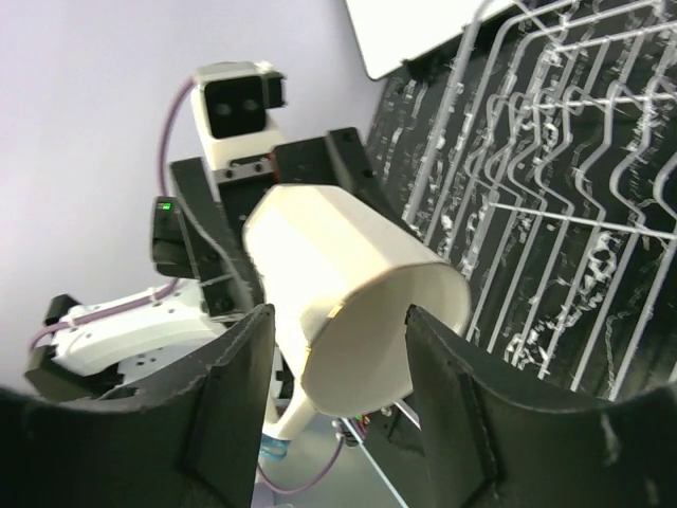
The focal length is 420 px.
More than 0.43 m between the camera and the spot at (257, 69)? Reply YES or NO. NO
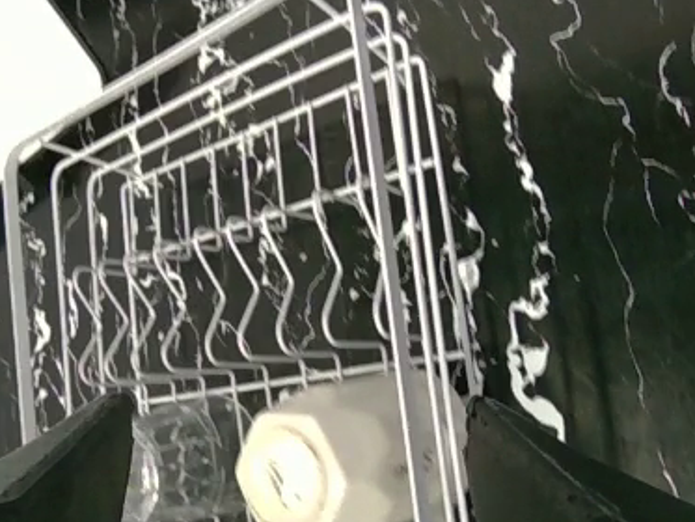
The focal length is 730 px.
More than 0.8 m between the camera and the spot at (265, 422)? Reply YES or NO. NO
